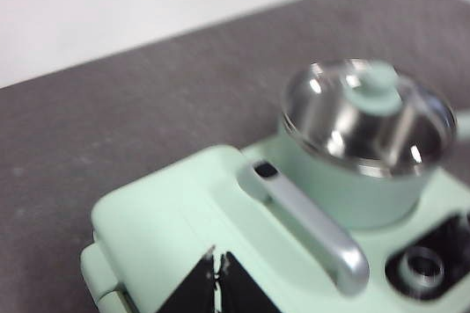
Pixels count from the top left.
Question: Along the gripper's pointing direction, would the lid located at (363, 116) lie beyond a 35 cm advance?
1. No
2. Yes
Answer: 1.

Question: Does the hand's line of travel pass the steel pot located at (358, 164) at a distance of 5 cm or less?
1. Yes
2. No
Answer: 2.

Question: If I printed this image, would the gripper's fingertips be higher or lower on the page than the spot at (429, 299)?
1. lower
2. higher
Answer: 2.

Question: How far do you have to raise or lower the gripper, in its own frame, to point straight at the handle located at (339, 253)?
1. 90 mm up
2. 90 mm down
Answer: 2.

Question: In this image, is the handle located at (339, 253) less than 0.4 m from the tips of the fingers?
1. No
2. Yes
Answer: 2.

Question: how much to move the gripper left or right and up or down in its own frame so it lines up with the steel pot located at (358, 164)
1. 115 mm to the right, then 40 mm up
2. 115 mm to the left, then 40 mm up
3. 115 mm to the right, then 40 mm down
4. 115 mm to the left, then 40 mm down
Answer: 3.

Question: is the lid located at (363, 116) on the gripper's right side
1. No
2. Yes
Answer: 2.

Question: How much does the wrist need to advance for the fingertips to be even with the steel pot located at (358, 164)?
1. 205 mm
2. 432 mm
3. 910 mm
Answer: 1.

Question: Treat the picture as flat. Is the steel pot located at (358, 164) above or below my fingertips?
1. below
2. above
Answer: 2.

